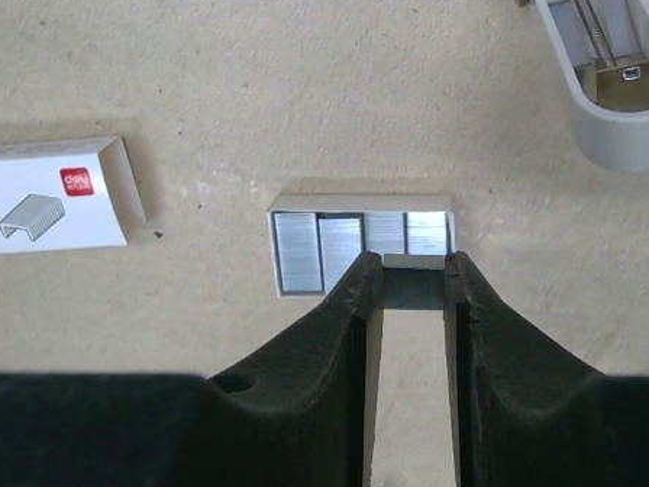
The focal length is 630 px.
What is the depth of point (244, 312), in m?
0.214
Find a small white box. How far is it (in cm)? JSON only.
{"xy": [26, 197], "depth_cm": 18.1}
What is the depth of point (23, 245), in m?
0.188
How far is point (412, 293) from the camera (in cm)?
15.5
